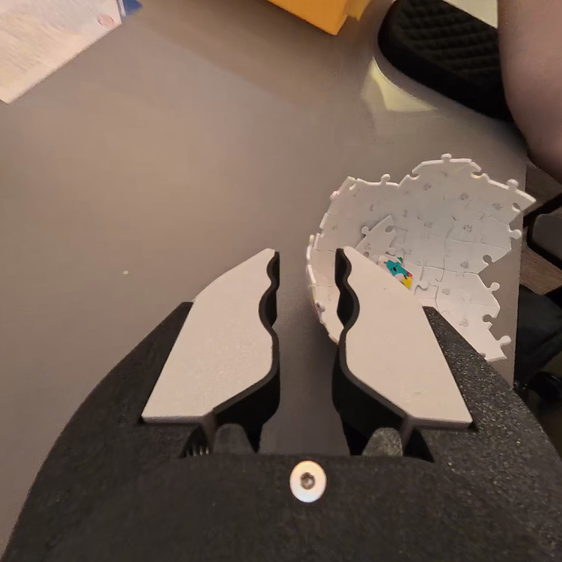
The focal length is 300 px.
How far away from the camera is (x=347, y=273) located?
0.356ft

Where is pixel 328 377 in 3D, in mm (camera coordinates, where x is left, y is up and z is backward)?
(-33, -65, -203)

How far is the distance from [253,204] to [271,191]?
19 millimetres

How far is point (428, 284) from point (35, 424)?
243 millimetres

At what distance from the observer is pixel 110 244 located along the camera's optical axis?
21.1cm

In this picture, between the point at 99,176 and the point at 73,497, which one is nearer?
the point at 73,497

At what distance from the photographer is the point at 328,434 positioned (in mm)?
192

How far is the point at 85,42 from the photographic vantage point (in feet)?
0.838

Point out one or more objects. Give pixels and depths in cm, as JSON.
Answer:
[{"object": "matte grey table", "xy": [147, 185], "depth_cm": 22.6}]

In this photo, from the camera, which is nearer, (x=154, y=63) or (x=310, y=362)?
(x=310, y=362)

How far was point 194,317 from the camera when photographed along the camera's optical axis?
3.58 inches

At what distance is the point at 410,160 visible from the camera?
26.9 centimetres

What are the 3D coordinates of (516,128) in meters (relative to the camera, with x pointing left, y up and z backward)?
(-0.266, 0.172, -0.306)

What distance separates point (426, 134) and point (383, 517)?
325 mm

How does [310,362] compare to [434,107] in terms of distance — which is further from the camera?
[434,107]

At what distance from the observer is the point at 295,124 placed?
0.262 m

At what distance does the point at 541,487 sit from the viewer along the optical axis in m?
0.049

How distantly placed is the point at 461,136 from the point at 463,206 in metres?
0.171
